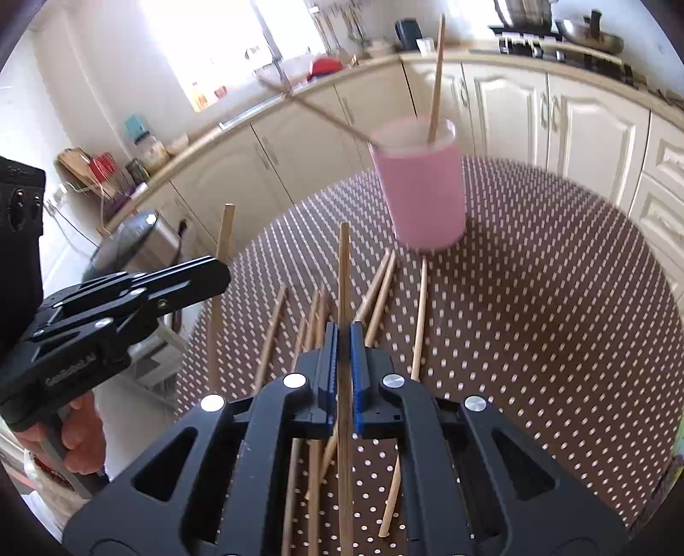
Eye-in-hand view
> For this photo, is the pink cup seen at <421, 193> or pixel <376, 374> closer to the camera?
Pixel <376, 374>
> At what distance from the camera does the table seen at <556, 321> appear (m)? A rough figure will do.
About 0.15 meters
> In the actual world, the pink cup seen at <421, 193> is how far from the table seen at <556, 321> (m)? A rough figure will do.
About 0.16 meters
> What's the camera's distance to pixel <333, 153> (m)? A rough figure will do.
About 1.21 meters
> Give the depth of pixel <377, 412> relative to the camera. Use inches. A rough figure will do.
About 3 inches
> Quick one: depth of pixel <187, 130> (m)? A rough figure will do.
About 1.22 meters
